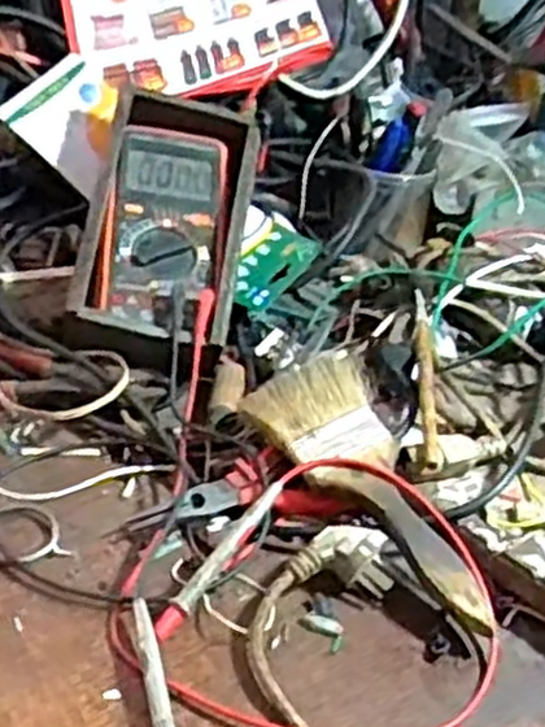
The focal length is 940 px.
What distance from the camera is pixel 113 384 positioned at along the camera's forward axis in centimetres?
60.2

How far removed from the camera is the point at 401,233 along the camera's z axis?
2.830ft

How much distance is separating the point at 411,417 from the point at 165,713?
26.2 cm

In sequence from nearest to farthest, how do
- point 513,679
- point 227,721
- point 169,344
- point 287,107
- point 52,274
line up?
1. point 227,721
2. point 513,679
3. point 169,344
4. point 52,274
5. point 287,107

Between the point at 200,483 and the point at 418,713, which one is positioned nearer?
the point at 418,713

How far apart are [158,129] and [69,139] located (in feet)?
0.23

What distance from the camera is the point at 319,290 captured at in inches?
31.77

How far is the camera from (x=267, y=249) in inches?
29.58

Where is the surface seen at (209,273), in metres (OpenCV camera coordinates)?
(-0.044, -0.063, 0.680)

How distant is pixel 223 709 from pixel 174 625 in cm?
5.5

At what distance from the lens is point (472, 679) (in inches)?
18.20

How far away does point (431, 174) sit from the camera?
83.2 cm

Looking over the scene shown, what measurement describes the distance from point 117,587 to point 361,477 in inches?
5.89

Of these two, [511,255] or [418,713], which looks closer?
[418,713]

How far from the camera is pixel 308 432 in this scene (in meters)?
0.55

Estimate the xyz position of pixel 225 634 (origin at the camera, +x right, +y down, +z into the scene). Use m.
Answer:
(-0.025, 0.140, 0.473)

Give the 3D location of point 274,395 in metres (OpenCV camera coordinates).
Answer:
(0.001, 0.020, 0.570)

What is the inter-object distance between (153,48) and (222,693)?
59.1 centimetres

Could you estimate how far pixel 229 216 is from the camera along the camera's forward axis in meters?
0.70

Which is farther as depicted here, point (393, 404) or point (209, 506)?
point (393, 404)

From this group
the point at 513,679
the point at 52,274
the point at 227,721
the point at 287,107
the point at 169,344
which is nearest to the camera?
the point at 227,721

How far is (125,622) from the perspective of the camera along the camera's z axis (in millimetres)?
470

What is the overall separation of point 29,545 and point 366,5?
694 mm
